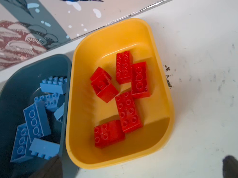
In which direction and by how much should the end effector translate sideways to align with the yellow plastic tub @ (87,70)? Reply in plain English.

The left-right offset of the yellow plastic tub @ (87,70) with respect to the end effector is 11.4 cm left.

